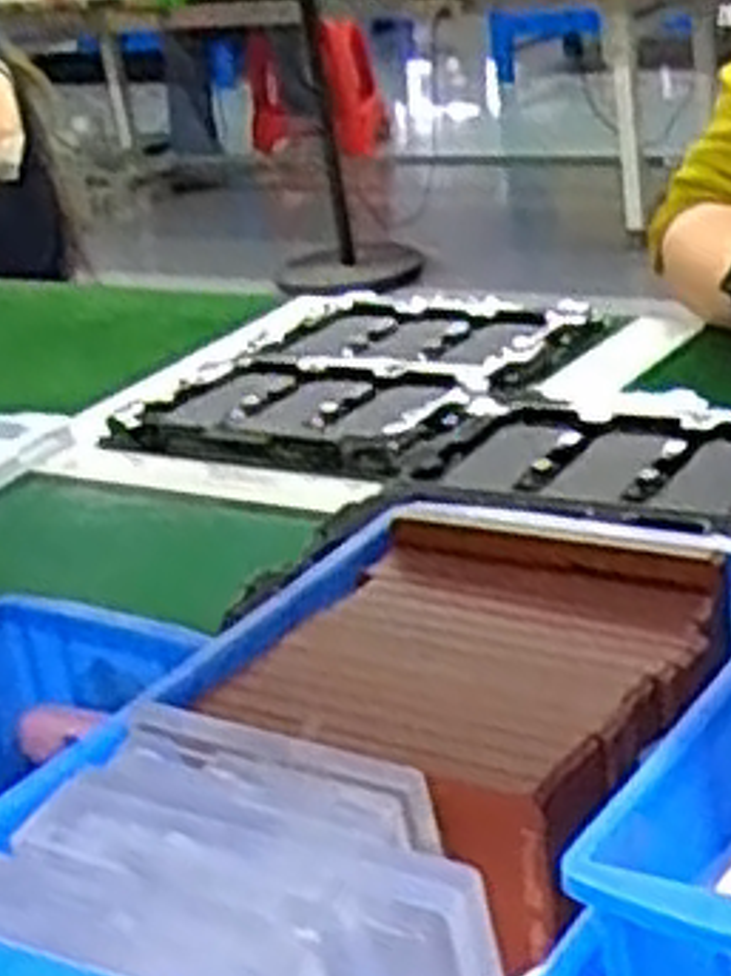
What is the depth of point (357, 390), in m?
1.054
